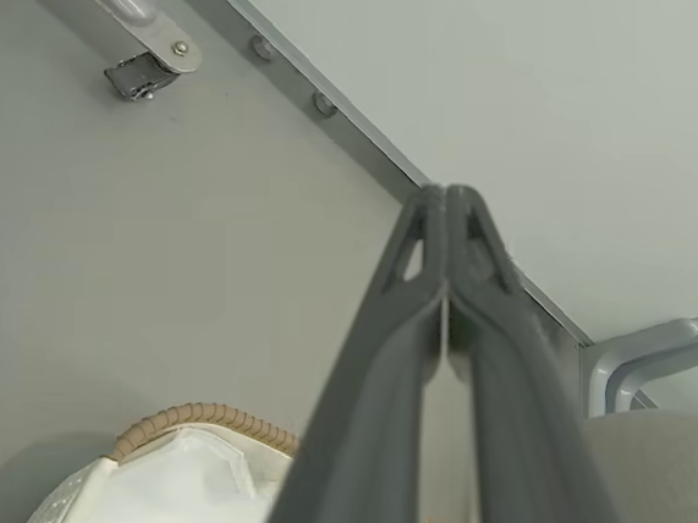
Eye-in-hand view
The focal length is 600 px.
What is the true 3D distance from point (325,150) to point (345,220)? Answer: Roughly 9.5 cm in a straight line.
Can you tell how far point (104,89) is from the camera? Answer: Estimated at 58.1 cm.
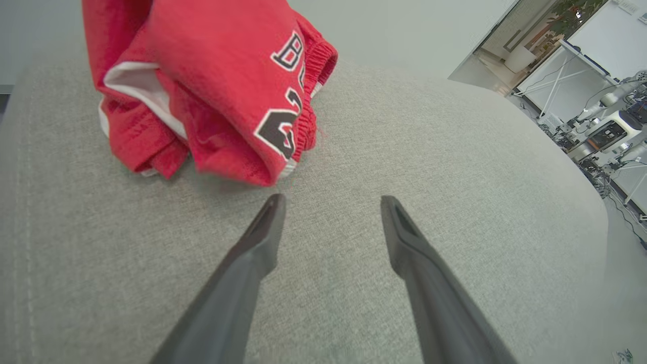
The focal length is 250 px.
What is the true 3D distance from point (418,151) to point (70,332)? Answer: Roughly 28.9 cm in a straight line.
Can you tell how far point (51,100) is from the camera? Answer: Estimated at 16.2 cm.
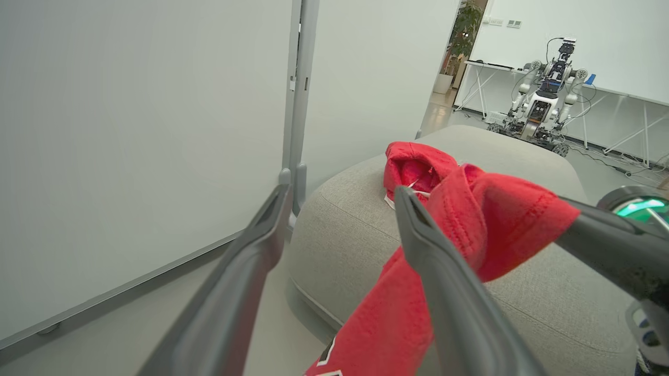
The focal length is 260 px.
What is the true 3D distance from point (571,331) to point (450,118)? Answer: Roughly 374.3 cm in a straight line.
Can you tell how far point (571,331) is from the camera? Answer: Estimated at 30.1 cm.
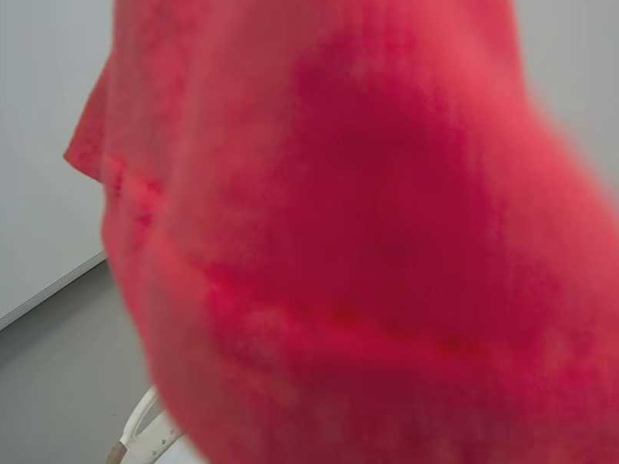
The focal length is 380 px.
What is the true 3D distance from point (88,277) to point (598,1)? Answer: Roughly 84.2 cm in a straight line.
Can you tell how far point (5,178) is from the camera? Answer: Estimated at 45.4 cm.
